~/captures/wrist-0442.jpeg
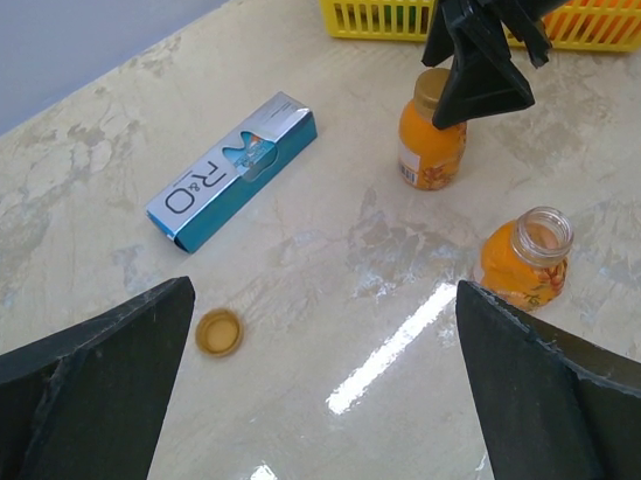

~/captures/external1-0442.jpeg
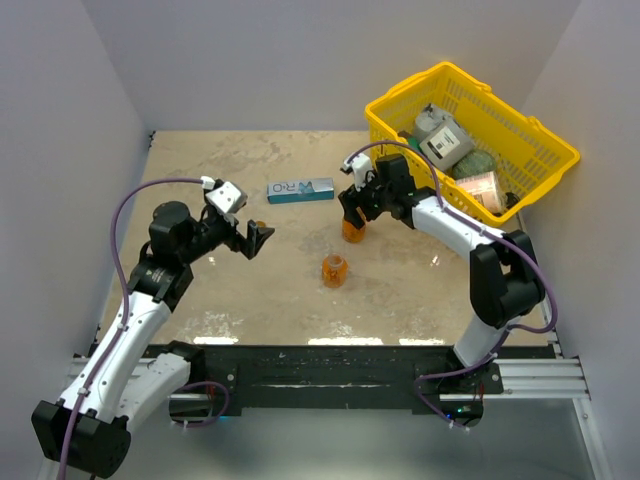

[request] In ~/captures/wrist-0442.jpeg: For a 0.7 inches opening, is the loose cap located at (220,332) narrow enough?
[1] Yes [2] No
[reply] 2
